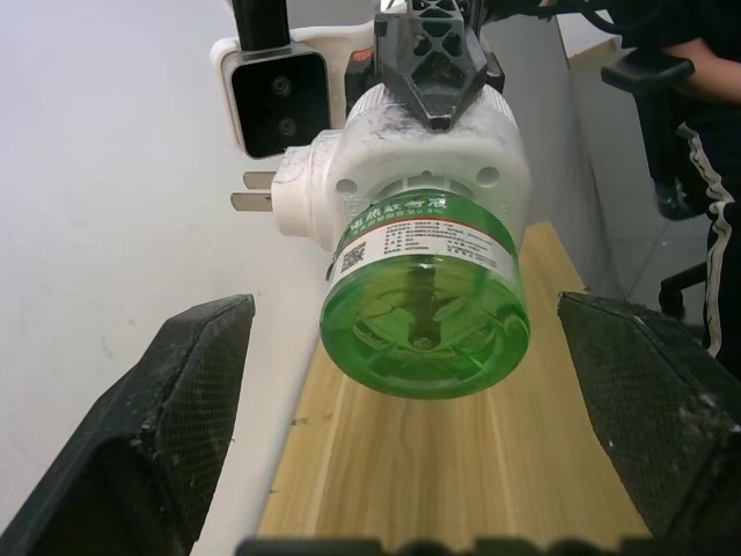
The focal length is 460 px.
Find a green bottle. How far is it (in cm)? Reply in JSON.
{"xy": [425, 321], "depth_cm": 9.2}
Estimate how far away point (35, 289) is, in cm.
26.6
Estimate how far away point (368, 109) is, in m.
0.125
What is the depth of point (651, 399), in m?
0.071
